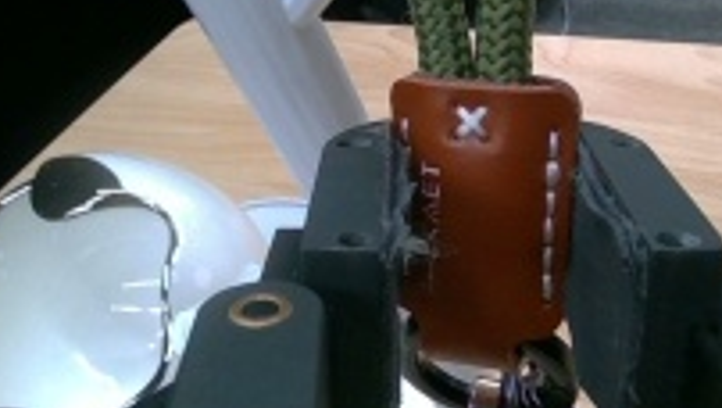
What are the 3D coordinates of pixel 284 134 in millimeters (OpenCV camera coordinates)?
(-15, -14, 151)

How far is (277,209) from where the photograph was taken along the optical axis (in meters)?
0.382

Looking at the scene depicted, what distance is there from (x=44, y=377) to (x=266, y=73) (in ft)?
0.771

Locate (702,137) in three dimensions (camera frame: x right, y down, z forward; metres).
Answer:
(0.149, -0.029, 0.328)

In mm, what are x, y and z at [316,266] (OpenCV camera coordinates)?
(-4, 6, 75)

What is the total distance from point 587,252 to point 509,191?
0.038 ft

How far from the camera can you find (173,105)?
1.725ft

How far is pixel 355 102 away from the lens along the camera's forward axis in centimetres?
15.4

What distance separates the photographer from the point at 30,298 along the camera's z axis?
32.5cm

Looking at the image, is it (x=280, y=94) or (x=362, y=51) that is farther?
(x=362, y=51)

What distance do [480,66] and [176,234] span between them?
17.4 cm

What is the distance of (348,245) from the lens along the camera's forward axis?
7.7 centimetres

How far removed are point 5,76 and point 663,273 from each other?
3.391 ft

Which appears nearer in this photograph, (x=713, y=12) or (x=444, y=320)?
(x=444, y=320)

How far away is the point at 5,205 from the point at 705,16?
1335 millimetres

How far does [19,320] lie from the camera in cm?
32.4

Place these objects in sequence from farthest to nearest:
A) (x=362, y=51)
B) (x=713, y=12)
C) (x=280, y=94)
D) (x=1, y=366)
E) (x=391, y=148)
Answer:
1. (x=713, y=12)
2. (x=362, y=51)
3. (x=1, y=366)
4. (x=280, y=94)
5. (x=391, y=148)

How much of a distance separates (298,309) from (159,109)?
0.483m

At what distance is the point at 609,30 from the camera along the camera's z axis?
1.427m

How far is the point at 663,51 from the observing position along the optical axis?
37.6cm

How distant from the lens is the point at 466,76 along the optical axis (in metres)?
0.096

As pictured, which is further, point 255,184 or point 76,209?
point 255,184

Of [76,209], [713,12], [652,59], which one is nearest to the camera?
[76,209]
